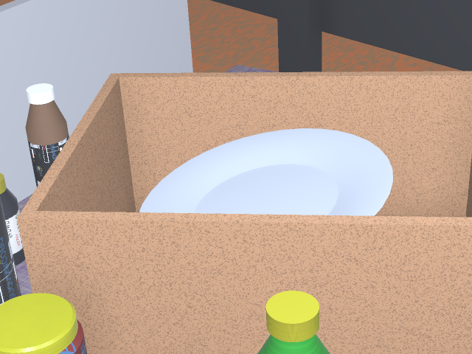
A string stretched from the point at (377,296) to the point at (341,186) would measure 0.159 metres.
In camera coordinates, the point at (405,97) has a depth of 0.862 metres.
From the viewpoint of this photo, the point at (234,306) is 0.655 metres away.
Between the point at (341,186) and the point at (377,228), the one lying at greater depth is the point at (341,186).
From the viewpoint of this photo, the point at (276,254) is 0.627 metres away.
The camera sees the point at (154,298) at a depth of 0.660 metres.
From the look of it, the point at (377,296) is 0.635 metres from the camera.
From the point at (405,97) to the point at (377,228) it is 0.292 metres.
